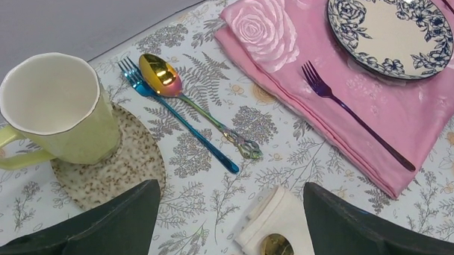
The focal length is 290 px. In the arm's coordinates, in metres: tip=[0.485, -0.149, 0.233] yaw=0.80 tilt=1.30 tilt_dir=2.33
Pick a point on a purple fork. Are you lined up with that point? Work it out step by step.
Purple fork: pixel (317, 84)
Going straight down, the gripper lands at: (210, 240)
Offset right in the picture ≈ 0.151 m
Offset up in the picture ≈ 0.223 m
Picture right, in the arm's axes = (cos(yaw), sin(yaw)) = (cos(0.80), sin(0.80)) = (0.697, 0.717)
Picture up, in the arm's axes = (-sin(yaw), cos(yaw)) = (-0.717, 0.697)
Move = offset right × picture right + offset up × picture up = 0.151 × (0.697, 0.717) + 0.223 × (-0.717, 0.697) = (-0.055, 0.264) m
New position = tip + move = (0.485, -0.149) + (-0.055, 0.264) = (0.430, 0.115) m
Length of the move = √((-0.055)² + 0.264²) = 0.270 m
Lined up (within 0.02 m)? 0.270 ≥ 0.02, so no
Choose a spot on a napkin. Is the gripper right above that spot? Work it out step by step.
Napkin: pixel (276, 30)
Going straight down, the gripper lands at: (210, 240)
Offset right in the picture ≈ 0.089 m
Offset up in the picture ≈ 0.304 m
Picture right, in the arm's axes = (cos(yaw), sin(yaw)) = (cos(0.80), sin(0.80)) = (0.697, 0.717)
Picture up, in the arm's axes = (-sin(yaw), cos(yaw)) = (-0.717, 0.697)
Move = offset right × picture right + offset up × picture up = 0.089 × (0.697, 0.717) + 0.304 × (-0.717, 0.697) = (-0.156, 0.276) m
New position = tip + move = (0.485, -0.149) + (-0.156, 0.276) = (0.329, 0.127) m
Length of the move = √((-0.156)² + 0.276²) = 0.317 m
Lined up (within 0.02 m)? 0.317 ≥ 0.02, so no
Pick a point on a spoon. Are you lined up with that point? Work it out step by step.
Spoon: pixel (161, 77)
Going straight down, the gripper lands at: (210, 240)
Offset right in the picture ≈ -0.071 m
Offset up in the picture ≈ 0.198 m
Picture right, in the arm's axes = (cos(yaw), sin(yaw)) = (cos(0.80), sin(0.80)) = (0.697, 0.717)
Picture up, in the arm's axes = (-sin(yaw), cos(yaw)) = (-0.717, 0.697)
Move = offset right × picture right + offset up × picture up = -0.071 × (0.697, 0.717) + 0.198 × (-0.717, 0.697) = (-0.191, 0.087) m
New position = tip + move = (0.485, -0.149) + (-0.191, 0.087) = (0.294, -0.062) m
Length of the move = √((-0.191)² + 0.087²) = 0.210 m
Lined up (within 0.02 m)? 0.210 ≥ 0.02, so no
